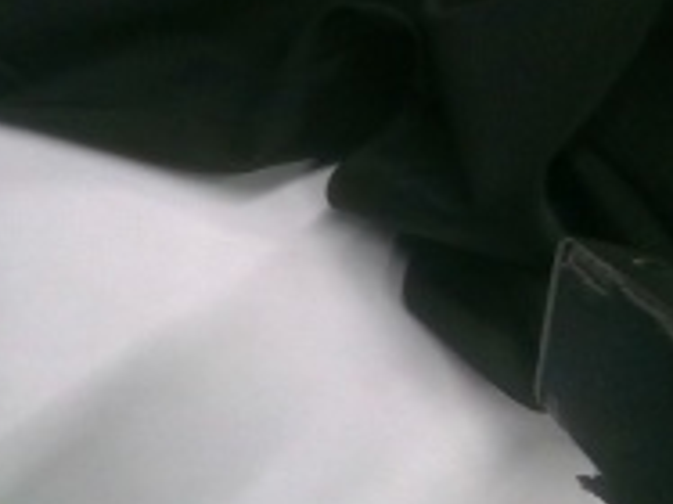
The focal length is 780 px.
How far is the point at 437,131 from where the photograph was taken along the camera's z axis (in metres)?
0.142

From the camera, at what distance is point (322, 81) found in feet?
0.501

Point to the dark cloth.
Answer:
[430, 5]

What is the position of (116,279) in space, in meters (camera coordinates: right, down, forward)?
(-0.042, 0.005, 0.145)

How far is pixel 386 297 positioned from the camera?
16.1cm

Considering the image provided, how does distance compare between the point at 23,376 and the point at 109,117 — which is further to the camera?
the point at 109,117

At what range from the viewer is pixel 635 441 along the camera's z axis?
0.082 m

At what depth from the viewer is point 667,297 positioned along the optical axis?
0.271 ft

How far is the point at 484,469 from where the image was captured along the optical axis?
0.149 meters

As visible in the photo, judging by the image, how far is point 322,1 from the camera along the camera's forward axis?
17.1 centimetres

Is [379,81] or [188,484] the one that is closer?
[188,484]

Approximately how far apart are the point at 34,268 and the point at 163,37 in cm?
5.5

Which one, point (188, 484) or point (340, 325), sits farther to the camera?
point (340, 325)

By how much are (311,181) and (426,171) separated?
0.033m

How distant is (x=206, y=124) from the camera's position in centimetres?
15.3

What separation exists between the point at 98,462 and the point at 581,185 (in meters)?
0.097

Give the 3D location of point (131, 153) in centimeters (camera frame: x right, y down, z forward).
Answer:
(-4.3, -2.1, 16.0)

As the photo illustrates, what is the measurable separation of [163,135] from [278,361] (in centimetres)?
5.0
